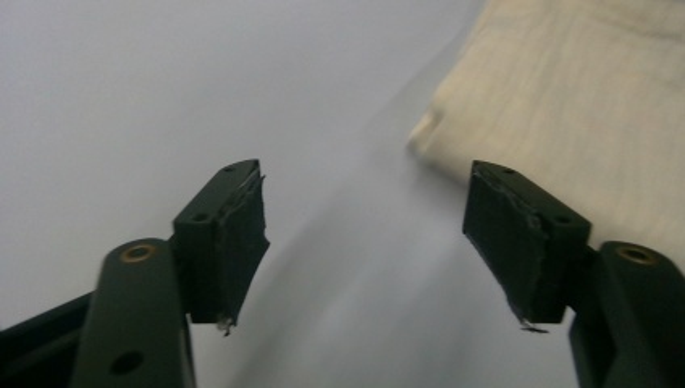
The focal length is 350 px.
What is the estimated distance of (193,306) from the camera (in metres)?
0.08

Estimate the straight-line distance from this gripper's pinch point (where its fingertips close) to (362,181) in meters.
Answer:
0.04

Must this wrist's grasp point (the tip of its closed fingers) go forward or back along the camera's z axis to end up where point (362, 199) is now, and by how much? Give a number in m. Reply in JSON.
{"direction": "forward", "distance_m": 0.039}

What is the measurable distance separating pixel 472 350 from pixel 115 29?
0.23 m

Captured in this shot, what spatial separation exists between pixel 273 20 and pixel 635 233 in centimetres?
19.3

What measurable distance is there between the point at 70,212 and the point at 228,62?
0.10 m

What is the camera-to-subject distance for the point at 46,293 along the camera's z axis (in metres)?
0.13

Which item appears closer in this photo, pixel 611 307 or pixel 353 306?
pixel 611 307

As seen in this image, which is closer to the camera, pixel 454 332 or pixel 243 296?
pixel 243 296

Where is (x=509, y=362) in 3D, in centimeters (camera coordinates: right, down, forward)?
(6.2, 6.2, 12.8)

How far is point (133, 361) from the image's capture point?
5.1cm

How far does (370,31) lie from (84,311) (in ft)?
0.57

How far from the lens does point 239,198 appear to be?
0.281ft

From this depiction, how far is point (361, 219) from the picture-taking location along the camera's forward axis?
14.7cm

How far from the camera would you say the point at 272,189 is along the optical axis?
5.92 inches

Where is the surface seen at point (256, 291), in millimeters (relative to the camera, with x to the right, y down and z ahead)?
(-33, 37, 134)

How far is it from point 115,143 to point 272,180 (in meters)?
0.07

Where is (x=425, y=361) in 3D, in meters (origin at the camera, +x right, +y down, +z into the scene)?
(0.030, 0.061, 0.128)

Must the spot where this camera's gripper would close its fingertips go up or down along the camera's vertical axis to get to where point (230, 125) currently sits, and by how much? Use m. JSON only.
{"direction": "up", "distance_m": 0.034}

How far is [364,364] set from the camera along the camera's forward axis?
12.7 cm

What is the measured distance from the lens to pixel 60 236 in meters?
0.14

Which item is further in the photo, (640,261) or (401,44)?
(401,44)

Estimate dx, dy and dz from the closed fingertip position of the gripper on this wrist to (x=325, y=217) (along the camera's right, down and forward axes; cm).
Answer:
(-1.7, 0.8, 3.5)

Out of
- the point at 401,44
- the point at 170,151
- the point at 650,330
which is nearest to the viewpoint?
the point at 650,330

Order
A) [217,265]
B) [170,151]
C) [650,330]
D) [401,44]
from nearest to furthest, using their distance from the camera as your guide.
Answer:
1. [650,330]
2. [217,265]
3. [170,151]
4. [401,44]

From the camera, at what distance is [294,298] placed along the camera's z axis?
5.28 inches

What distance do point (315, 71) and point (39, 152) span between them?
0.13 meters
